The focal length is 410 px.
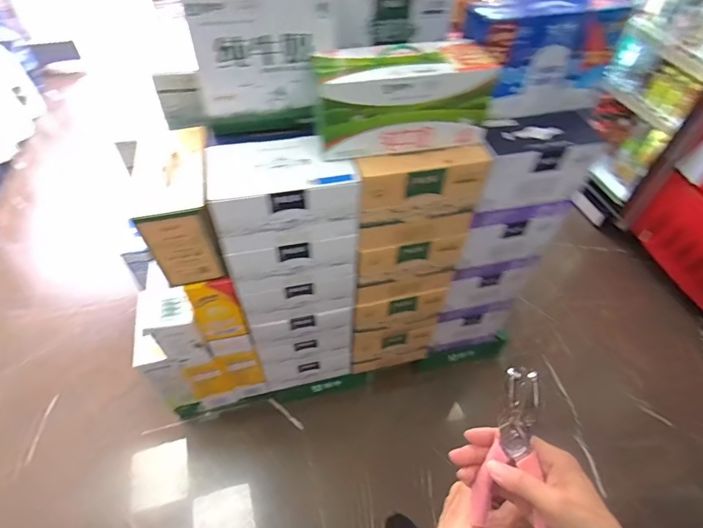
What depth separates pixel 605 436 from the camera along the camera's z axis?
4.363ft

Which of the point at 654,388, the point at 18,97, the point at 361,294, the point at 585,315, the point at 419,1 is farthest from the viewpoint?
the point at 18,97

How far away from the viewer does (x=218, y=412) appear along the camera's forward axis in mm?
1413

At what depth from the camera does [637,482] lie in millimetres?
1264

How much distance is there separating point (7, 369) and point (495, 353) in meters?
1.74

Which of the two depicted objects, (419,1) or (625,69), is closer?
(419,1)

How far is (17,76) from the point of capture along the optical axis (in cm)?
214.7

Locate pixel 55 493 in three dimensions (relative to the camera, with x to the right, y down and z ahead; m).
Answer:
(-0.870, 0.673, 1.213)

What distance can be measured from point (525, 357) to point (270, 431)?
3.085 feet

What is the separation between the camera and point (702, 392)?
4.545 feet

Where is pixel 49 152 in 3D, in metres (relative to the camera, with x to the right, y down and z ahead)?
(-1.630, -0.602, 2.232)

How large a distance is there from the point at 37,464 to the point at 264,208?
1191mm

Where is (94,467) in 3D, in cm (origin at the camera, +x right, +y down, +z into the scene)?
(-78.6, 62.2, 126.5)

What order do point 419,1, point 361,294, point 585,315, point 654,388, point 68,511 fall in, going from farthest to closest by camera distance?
point 585,315
point 654,388
point 68,511
point 361,294
point 419,1

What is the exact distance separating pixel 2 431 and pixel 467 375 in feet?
5.16

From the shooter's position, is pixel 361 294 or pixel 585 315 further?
pixel 585 315

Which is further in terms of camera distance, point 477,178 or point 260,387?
point 260,387

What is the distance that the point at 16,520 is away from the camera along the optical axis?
3.843 feet

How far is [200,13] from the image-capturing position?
66.6 cm

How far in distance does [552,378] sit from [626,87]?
1213 millimetres

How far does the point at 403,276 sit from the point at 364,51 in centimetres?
51.9

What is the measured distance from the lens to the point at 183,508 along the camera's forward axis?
121.7 cm

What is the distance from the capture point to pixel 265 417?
139.0 cm
